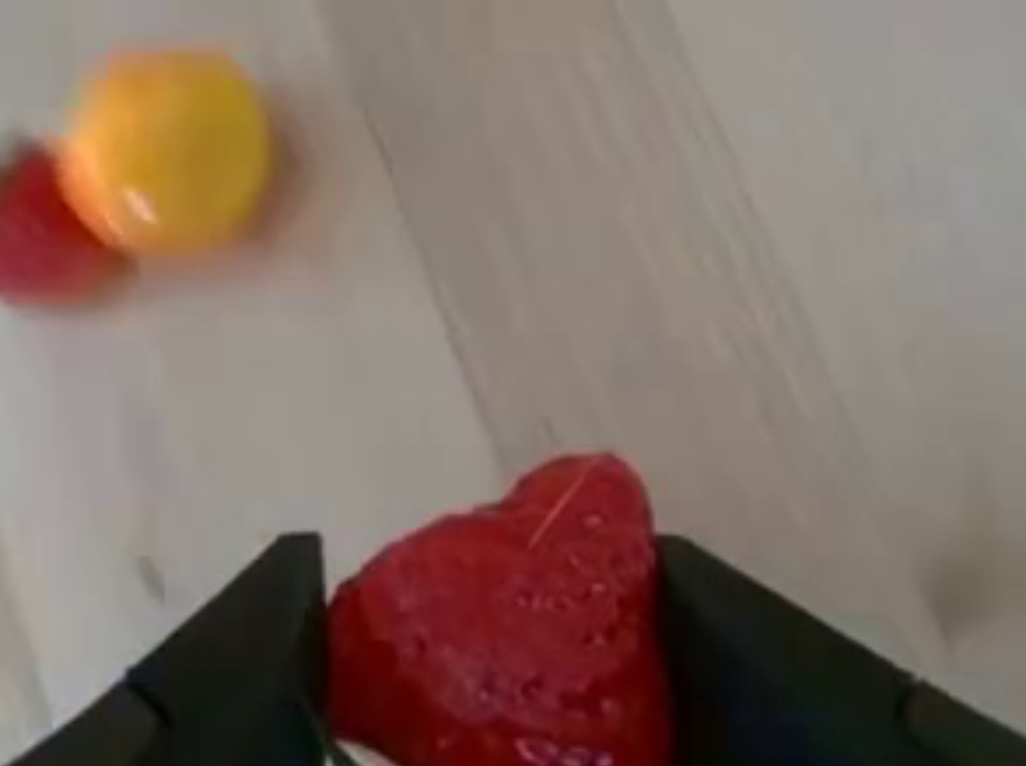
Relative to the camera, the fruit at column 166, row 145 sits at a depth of 6 inches.
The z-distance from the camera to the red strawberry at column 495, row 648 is 4 inches.
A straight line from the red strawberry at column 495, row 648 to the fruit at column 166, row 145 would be 4 inches long.
